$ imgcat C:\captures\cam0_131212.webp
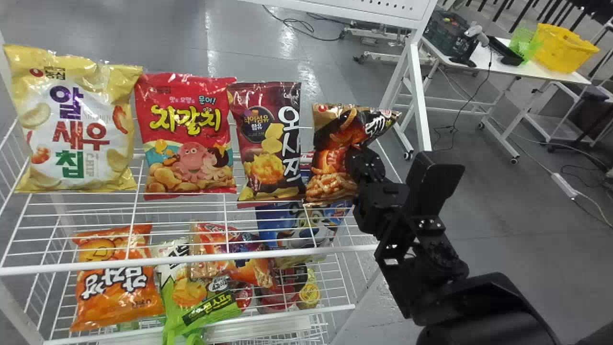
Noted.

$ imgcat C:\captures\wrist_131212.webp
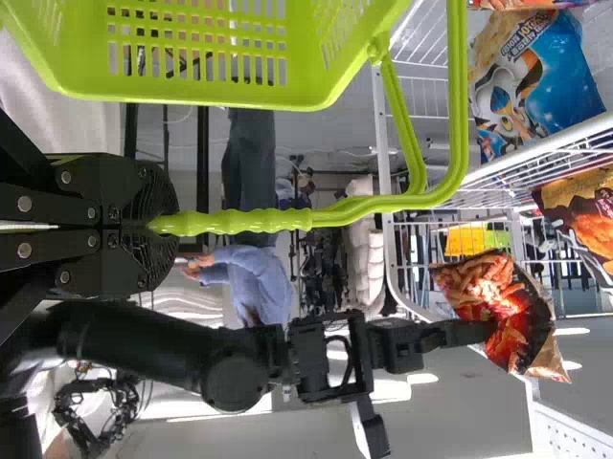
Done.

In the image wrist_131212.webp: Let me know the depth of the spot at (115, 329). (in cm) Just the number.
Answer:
43.4
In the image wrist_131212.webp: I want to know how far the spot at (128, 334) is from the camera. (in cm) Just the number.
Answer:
43.2
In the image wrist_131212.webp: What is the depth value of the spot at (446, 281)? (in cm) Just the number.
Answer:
52.4
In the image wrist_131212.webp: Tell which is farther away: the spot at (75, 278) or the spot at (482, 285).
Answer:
spot at (482, 285)
